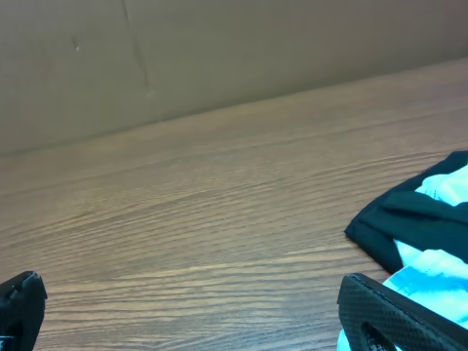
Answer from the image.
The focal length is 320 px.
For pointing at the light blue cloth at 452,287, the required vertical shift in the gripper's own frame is down.
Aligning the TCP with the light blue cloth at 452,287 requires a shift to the right.
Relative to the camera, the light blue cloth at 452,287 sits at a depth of 0.207 meters.
